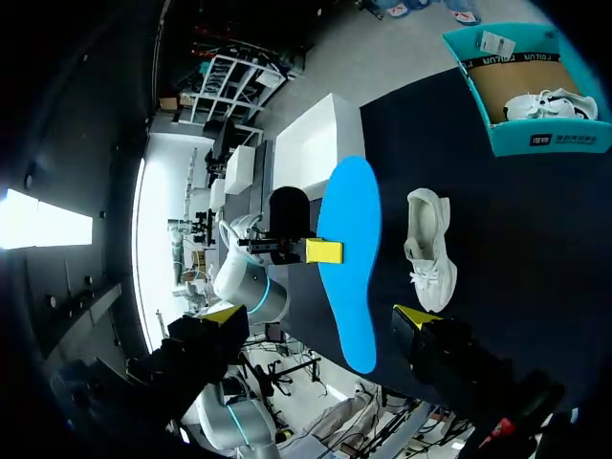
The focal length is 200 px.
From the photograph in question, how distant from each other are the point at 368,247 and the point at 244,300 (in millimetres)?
291

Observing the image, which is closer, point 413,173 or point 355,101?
point 413,173

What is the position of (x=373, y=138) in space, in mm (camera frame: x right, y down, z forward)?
(172, -317, 587)

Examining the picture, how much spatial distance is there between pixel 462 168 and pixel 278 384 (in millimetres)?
3497

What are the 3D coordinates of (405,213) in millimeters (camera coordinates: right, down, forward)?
(232, -59, 510)

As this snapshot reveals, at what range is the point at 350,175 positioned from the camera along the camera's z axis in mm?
199

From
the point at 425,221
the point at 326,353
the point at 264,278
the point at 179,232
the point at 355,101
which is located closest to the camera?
the point at 264,278

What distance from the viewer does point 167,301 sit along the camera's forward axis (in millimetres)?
3380

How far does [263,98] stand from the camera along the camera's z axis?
3170 millimetres

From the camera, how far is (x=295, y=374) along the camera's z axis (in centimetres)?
234.2

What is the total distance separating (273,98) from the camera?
10.245 feet

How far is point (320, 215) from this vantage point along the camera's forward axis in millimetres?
232

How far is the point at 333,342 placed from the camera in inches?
28.36

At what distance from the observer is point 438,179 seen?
433 mm

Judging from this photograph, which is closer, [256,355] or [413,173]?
[413,173]

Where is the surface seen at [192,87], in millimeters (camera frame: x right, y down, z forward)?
(-2273, -2629, 2283)

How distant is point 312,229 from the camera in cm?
82.9

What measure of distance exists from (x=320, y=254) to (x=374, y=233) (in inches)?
2.47

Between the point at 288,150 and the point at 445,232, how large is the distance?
24.37 inches

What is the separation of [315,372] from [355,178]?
237.6cm

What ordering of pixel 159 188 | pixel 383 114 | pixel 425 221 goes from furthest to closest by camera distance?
pixel 159 188
pixel 383 114
pixel 425 221

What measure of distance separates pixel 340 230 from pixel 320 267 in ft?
0.18

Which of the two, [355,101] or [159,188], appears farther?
[159,188]
